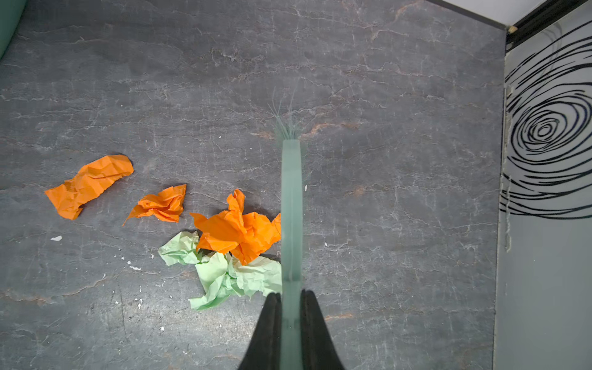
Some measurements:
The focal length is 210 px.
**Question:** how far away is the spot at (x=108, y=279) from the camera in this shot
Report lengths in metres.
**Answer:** Its depth is about 0.258 metres.

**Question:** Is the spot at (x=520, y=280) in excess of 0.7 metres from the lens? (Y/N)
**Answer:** N

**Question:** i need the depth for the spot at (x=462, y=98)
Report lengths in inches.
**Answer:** Maybe 14.7 inches.

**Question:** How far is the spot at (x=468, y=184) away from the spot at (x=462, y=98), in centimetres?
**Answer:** roughly 14.7 centimetres

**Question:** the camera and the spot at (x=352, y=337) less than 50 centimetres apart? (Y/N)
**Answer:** Y

